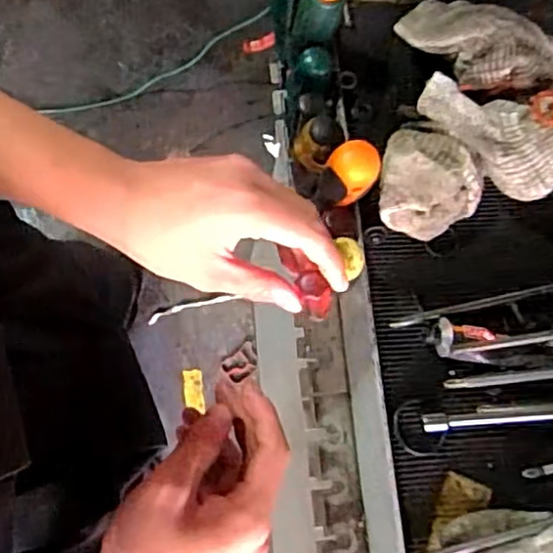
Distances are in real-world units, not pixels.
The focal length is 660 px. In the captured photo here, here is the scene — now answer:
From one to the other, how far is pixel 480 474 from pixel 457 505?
0.080ft

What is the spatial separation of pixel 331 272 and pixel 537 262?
0.184 metres

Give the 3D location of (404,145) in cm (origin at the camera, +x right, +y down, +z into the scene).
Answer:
(8.4, -8.9, 44.3)

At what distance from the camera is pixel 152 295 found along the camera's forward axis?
1.430m

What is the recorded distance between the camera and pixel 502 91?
1.486ft

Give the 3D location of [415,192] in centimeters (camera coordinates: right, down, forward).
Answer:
(9.0, -5.6, 43.9)

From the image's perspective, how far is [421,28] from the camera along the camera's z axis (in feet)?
1.551

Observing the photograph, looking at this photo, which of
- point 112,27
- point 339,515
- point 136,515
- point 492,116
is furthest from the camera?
point 112,27

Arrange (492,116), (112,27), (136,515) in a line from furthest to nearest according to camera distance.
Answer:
(112,27), (492,116), (136,515)

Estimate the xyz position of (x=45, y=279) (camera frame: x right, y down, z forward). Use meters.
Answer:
(-0.163, 0.002, 0.455)

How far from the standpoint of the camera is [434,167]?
0.439 meters

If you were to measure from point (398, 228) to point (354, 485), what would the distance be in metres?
0.183

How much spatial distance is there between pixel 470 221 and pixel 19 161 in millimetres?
308

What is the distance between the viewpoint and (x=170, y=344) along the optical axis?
1.428m

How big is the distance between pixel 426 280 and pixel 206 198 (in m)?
0.185

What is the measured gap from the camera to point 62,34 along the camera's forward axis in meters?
1.608

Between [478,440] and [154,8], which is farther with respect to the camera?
[154,8]

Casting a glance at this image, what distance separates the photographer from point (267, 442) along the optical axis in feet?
1.251

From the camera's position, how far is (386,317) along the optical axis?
44.5cm

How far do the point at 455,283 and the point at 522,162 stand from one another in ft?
0.303

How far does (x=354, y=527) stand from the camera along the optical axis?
0.478 metres

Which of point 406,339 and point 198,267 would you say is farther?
point 406,339

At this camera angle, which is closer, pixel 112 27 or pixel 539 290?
pixel 539 290
